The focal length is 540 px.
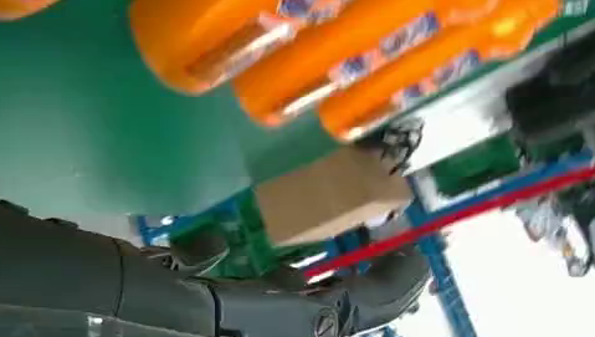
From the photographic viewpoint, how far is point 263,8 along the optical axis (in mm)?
330

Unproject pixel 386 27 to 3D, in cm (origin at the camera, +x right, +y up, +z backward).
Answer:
(7.1, 11.2, -42.5)

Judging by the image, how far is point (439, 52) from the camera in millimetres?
531

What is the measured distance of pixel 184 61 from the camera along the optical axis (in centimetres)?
34.8

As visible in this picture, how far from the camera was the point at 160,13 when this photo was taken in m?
0.34

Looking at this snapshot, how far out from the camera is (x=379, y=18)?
420 millimetres

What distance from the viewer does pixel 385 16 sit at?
41.8cm

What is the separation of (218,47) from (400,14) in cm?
15.7

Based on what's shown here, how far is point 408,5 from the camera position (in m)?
0.41

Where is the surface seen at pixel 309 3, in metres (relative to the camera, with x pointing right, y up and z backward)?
(0.008, 0.105, -0.335)

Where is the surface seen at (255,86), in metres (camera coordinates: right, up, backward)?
(-0.037, 0.071, -0.462)

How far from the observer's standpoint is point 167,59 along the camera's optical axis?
13.65 inches

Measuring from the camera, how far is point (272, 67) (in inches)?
17.80
